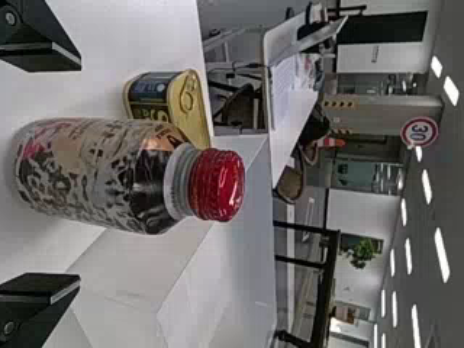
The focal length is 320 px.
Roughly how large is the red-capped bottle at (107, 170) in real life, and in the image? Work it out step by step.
True size: about 13.1 cm
Endpoints: (16, 155), (243, 193)
Apparent size = sqrt((243 - 16)^2 + (193 - 155)^2) = 230 px
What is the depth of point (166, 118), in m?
0.261
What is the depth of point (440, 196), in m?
6.325
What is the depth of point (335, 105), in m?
7.711
